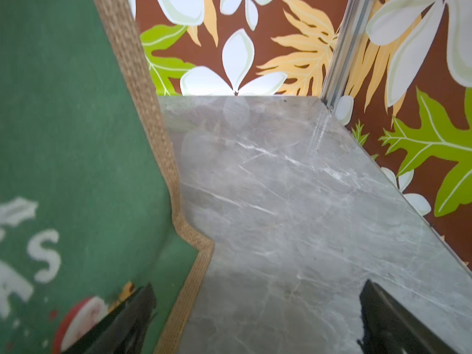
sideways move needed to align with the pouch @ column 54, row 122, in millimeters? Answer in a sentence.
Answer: The TCP must translate sideways to align with the pouch @ column 54, row 122, by 75 mm left.
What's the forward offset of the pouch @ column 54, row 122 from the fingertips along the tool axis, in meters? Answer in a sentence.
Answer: In the pointing direction, the distance still to close between the jaws and the pouch @ column 54, row 122 is 0.015 m.
